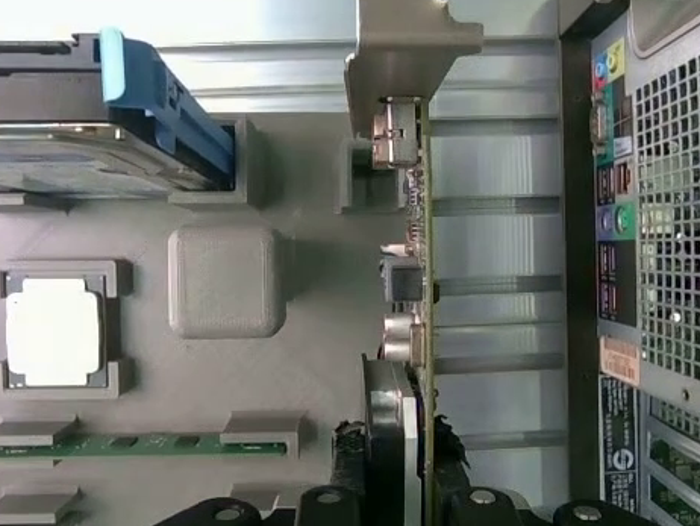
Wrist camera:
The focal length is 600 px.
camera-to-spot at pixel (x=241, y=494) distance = 28.5 cm
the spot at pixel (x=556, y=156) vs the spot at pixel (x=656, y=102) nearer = The spot at pixel (x=656, y=102)
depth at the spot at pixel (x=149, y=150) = 16.8 cm
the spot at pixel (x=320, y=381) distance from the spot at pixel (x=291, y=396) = 1.6 cm
